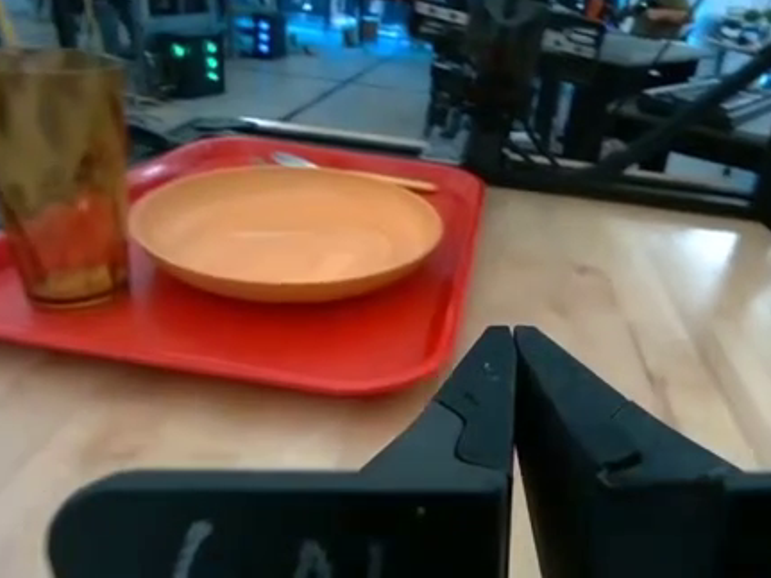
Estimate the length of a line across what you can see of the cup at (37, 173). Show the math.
Real size ≈ 16.3 cm
Edge pixels: (30, 50), (45, 305)
Size in the image = √((45 - 30)² + (305 - 50)²) = 255 px
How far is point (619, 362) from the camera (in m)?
0.403
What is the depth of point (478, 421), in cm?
6.9
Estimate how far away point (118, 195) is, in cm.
38.1
